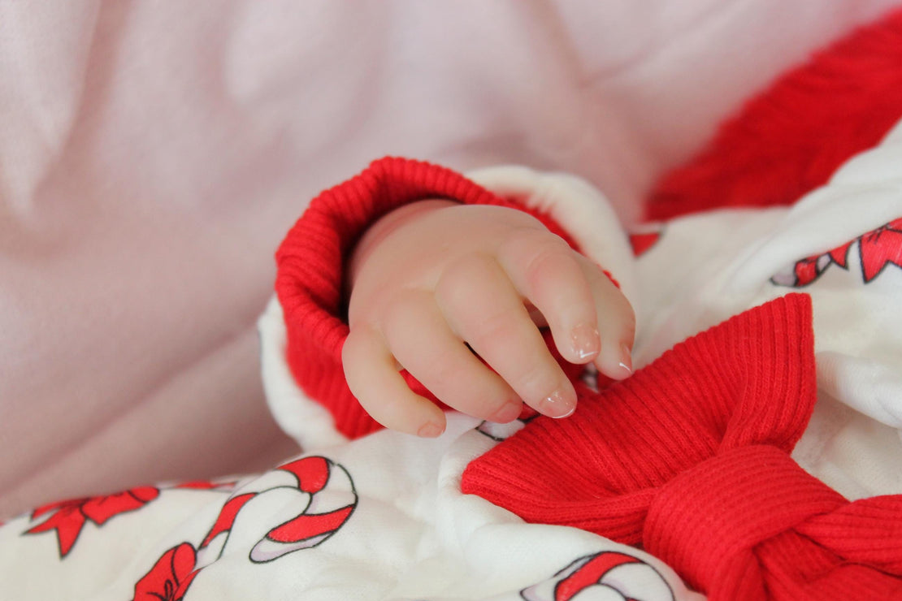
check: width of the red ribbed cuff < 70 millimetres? Yes
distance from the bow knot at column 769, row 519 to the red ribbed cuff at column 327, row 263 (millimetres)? Roughly 109 millimetres
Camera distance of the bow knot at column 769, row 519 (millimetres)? Roughly 183 millimetres
